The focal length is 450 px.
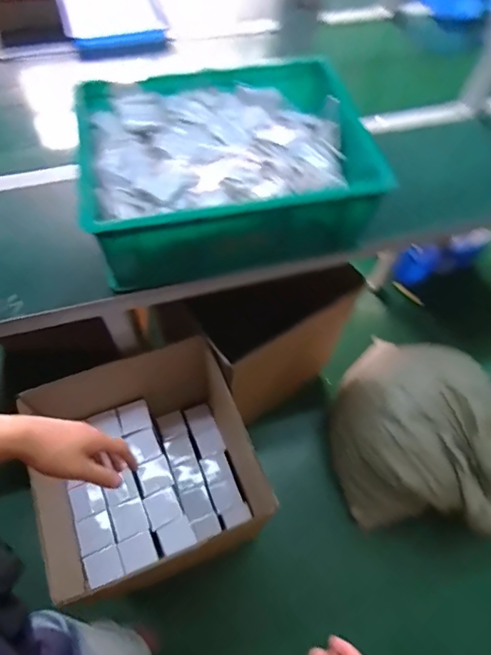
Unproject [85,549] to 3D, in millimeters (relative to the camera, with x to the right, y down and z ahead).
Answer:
(-346, 480, 966)

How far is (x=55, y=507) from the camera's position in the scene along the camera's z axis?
966mm

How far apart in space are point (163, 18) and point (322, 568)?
1.66 m

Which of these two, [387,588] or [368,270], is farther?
[368,270]

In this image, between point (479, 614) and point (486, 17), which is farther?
point (479, 614)

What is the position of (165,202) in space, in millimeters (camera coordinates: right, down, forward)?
(-136, -212, 756)

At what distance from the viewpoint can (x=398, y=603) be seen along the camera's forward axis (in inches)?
47.66

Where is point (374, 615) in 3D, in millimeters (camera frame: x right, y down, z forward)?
(351, 784, 1215)

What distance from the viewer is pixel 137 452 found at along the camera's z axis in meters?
1.05

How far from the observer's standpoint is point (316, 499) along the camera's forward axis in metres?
1.36

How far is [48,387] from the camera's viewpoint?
2.975 feet

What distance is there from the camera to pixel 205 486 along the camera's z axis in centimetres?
122.5

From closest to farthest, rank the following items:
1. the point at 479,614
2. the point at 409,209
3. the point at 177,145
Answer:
the point at 177,145 < the point at 409,209 < the point at 479,614

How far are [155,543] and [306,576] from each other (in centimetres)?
54.2

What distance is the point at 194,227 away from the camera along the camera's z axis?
0.69 metres

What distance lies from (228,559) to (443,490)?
2.082 feet

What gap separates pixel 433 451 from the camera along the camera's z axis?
1.13 metres

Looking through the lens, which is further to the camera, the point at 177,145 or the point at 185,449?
the point at 185,449

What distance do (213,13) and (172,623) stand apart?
5.739 ft

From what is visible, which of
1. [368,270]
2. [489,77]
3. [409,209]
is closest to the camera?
[409,209]

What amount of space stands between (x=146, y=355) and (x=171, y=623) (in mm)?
802

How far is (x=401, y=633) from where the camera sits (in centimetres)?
117.0

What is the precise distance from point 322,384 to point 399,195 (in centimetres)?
70.5
